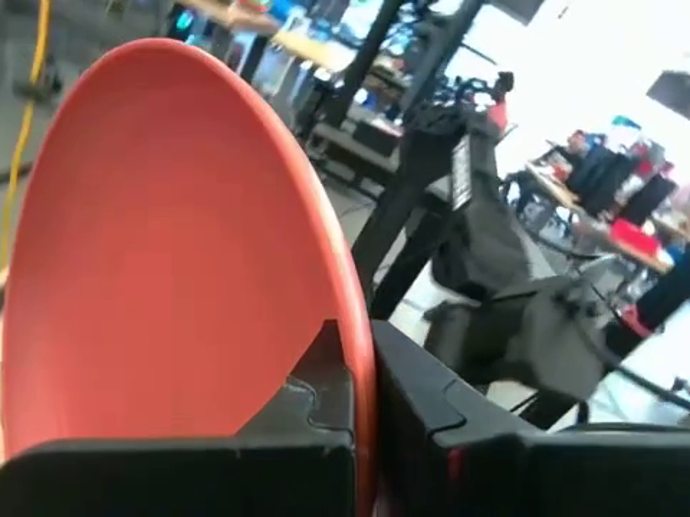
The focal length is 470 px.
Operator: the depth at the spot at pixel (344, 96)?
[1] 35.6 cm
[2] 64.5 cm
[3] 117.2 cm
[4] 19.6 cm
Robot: [3]
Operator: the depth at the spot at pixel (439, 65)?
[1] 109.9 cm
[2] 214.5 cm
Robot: [1]
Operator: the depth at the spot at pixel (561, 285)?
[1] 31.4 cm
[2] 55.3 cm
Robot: [1]
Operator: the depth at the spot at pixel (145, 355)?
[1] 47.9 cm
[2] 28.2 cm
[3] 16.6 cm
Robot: [3]
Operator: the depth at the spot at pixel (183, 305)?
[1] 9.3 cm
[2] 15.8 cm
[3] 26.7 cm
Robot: [2]
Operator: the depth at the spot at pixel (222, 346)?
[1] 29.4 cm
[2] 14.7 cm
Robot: [2]
